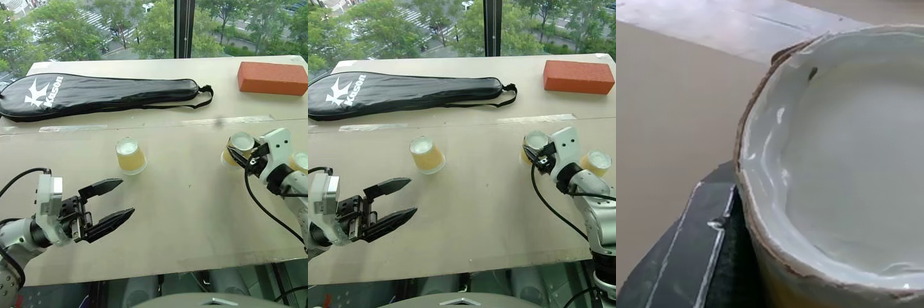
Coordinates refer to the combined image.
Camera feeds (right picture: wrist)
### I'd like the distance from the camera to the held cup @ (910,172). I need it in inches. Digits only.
3

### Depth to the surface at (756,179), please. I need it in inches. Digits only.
3

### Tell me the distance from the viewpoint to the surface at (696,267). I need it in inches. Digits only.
3

